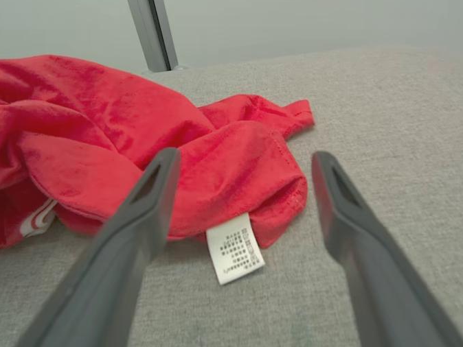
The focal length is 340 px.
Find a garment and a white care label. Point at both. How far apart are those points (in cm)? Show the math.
Garment: at (33, 152), depth ≈ 16.6 cm
White care label: at (234, 249), depth ≈ 17.6 cm
Offset across the image ≈ 11.2 cm
Depth offset = 17.6 − 16.6 = 1.0 cm
Straight-line distance = √(offset across the image² + depth offset²) = √(11.2² + 1.0²) = 11.2 cm
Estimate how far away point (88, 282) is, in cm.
6.1
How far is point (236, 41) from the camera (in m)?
0.680
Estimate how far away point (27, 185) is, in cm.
19.3
